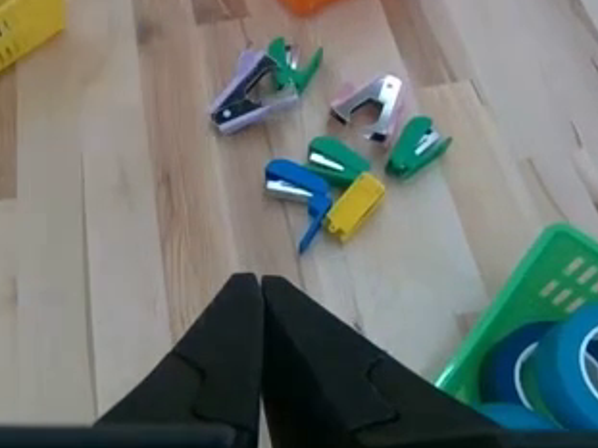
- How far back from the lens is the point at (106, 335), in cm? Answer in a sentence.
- Looking through the camera, the point at (106, 335) is about 34.1 cm away.
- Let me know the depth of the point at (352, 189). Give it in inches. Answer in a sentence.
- The camera is separated from the point at (352, 189) by 14.3 in.
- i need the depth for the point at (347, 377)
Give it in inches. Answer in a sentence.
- From the viewpoint of this photo, the point at (347, 377) is 2.8 in away.
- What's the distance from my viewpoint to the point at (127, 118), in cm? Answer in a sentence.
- The distance between the lens and the point at (127, 118) is 40.1 cm.
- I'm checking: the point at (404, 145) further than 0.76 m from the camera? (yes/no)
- No
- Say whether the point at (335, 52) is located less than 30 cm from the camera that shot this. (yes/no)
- No
